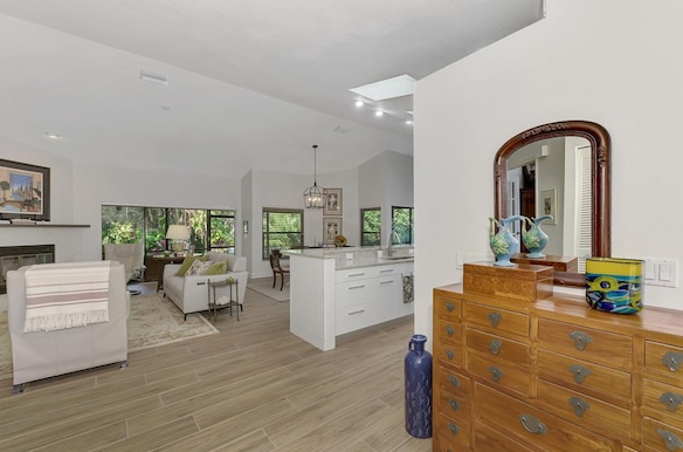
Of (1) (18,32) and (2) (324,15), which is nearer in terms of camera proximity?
(2) (324,15)

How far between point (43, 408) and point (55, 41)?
3646 mm

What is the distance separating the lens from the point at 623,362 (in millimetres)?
1071

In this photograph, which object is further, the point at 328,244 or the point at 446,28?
the point at 328,244

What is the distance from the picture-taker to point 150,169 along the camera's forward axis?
24.5 ft

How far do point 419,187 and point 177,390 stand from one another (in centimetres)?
266

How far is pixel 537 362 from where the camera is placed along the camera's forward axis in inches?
51.0

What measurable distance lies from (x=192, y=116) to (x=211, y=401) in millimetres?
4582

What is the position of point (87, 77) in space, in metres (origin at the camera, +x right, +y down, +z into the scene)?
(-3.33, -1.94, 4.11)

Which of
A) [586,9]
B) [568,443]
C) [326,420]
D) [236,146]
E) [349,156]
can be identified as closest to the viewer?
[568,443]

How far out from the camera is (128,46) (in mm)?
3343

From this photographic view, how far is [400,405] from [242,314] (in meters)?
3.20

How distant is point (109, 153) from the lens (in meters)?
6.53

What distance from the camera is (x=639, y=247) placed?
53.5 inches

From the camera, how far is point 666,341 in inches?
38.9

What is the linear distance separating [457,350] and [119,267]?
312 cm

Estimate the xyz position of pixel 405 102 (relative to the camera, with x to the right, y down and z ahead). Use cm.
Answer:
(102, -195, 473)

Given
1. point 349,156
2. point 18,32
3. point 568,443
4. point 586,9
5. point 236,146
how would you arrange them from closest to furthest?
point 568,443 → point 586,9 → point 18,32 → point 236,146 → point 349,156

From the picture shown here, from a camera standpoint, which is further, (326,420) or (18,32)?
(18,32)

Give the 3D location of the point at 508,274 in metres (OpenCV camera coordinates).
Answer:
(0.83, 0.24, 1.45)

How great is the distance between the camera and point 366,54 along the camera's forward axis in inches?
123

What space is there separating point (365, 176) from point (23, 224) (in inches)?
280

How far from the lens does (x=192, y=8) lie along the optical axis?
2.53m
